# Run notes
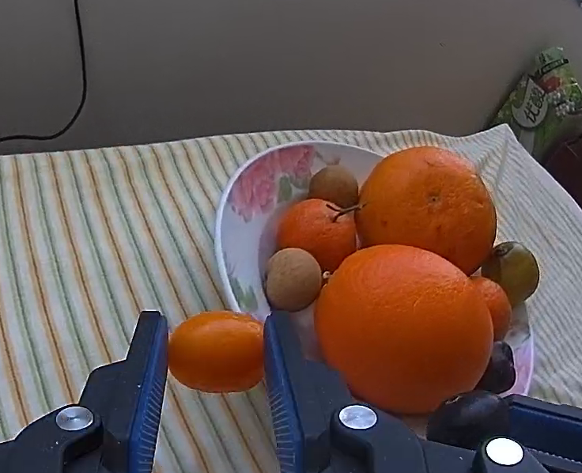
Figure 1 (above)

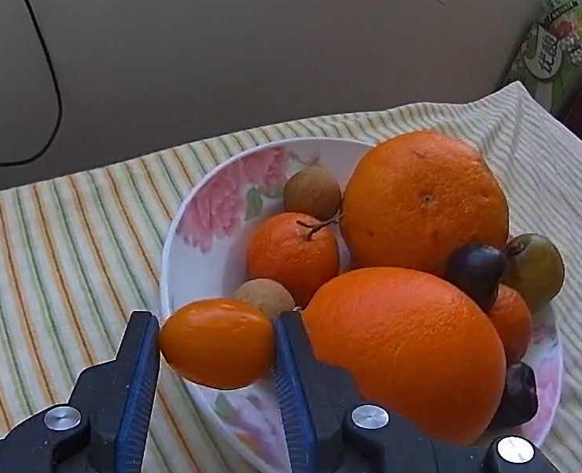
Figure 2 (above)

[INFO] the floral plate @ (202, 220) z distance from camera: 18.9 cm
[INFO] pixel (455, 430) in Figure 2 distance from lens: 13.7 cm
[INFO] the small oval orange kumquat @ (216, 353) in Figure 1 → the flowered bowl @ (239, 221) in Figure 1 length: 9.9 cm
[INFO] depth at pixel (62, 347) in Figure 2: 16.6 cm
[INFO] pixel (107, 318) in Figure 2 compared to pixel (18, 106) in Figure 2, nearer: pixel (107, 318) in Figure 2
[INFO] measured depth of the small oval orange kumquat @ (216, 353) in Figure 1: 11.9 cm
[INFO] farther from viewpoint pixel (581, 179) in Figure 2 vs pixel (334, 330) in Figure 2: pixel (581, 179) in Figure 2
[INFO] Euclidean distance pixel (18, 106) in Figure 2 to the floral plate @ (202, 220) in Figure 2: 28.1 cm
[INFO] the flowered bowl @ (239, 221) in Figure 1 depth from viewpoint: 21.1 cm
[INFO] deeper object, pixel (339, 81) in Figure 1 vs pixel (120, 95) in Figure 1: pixel (339, 81) in Figure 1
